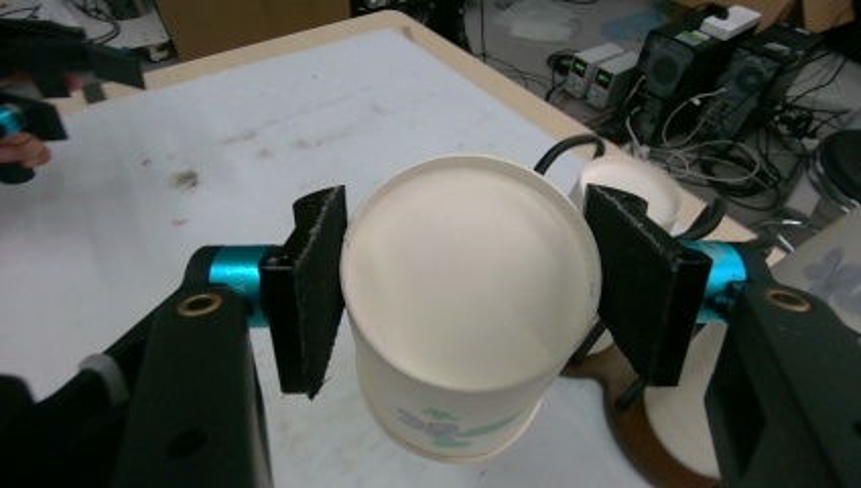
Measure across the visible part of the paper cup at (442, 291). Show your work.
Actual span: about 5.3 cm
Endpoints: (347, 231), (559, 367)
Span in the image = sqrt((559 - 347)^2 + (367 - 231)^2) = 252 px
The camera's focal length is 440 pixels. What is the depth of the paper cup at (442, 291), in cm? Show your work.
Depth = focal length * actual span / span in the image = 440 * 5.3 / 252 = 9.3 cm
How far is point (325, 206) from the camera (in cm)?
9.4
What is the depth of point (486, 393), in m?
0.084
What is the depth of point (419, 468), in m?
0.254
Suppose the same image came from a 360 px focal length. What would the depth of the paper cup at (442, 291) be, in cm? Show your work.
Depth = focal length * actual span / span in the image = 360 * 5.3 / 252 = 7.6 cm
